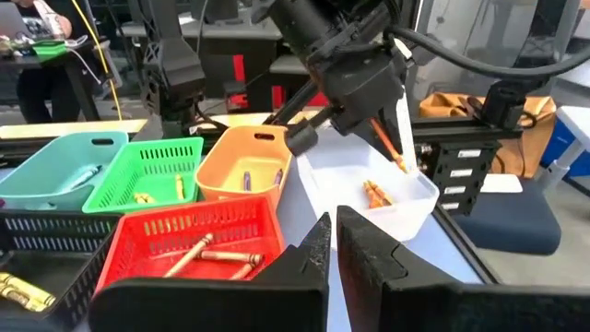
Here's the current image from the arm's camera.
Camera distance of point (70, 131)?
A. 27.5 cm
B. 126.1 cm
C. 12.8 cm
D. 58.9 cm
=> D.
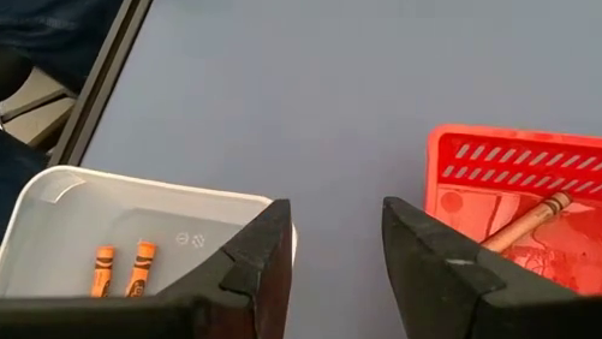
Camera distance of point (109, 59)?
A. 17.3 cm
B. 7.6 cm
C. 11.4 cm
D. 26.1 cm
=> D.
